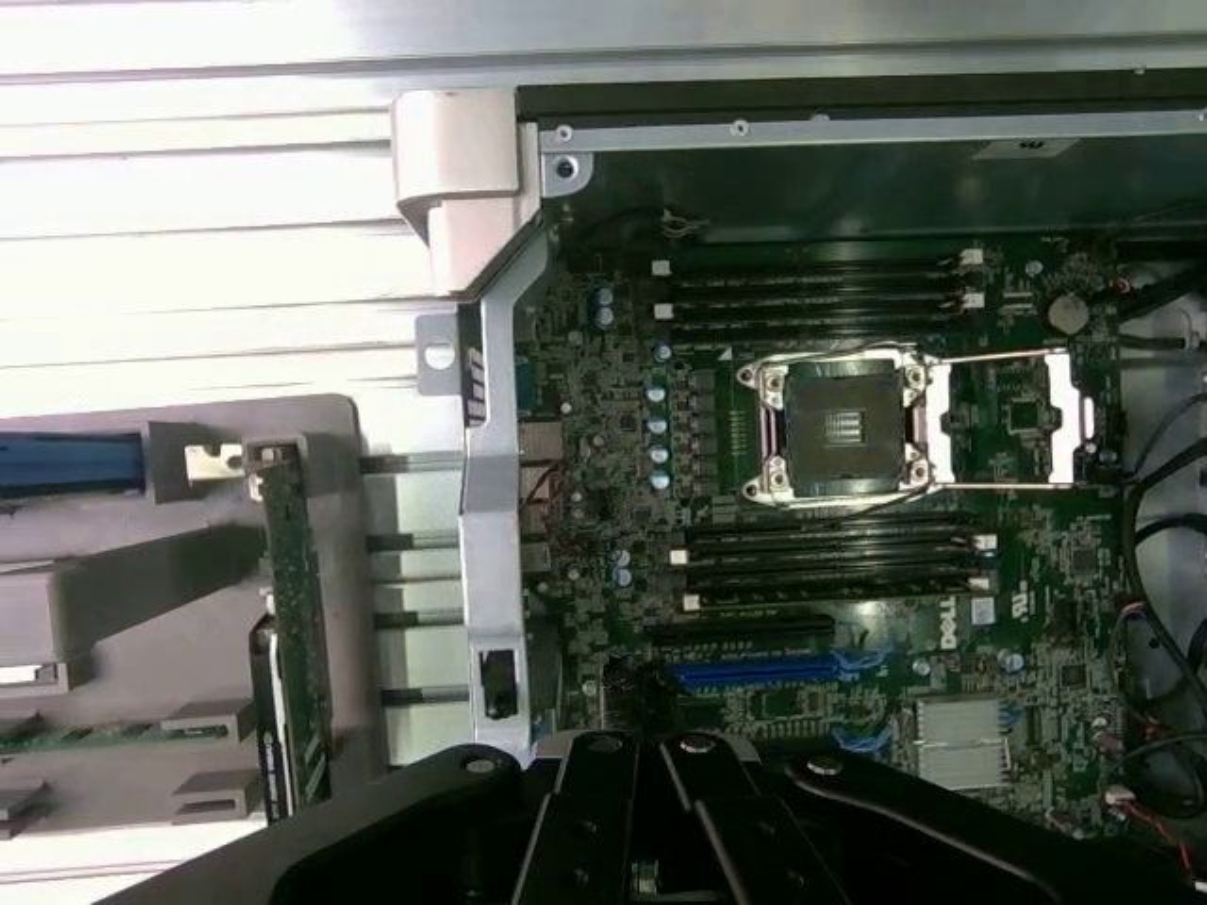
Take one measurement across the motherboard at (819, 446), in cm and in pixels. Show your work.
Physical size ≈ 24.3 cm
Edges: (817, 243), (823, 737)
Size in the image = √((823 - 817)² + (737 - 243)²) = 494 px
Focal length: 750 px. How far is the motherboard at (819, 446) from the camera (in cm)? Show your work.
Distance from the camera = focal length × physical size / size in the image = 750 × 24.3 / 494 = 36.9 cm
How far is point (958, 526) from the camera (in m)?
0.36
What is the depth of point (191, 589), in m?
0.32
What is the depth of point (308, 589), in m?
0.33
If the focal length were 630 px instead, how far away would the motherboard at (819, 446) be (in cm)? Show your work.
Distance from the camera = focal length × physical size / size in the image = 630 × 24.3 / 494 = 31.0 cm
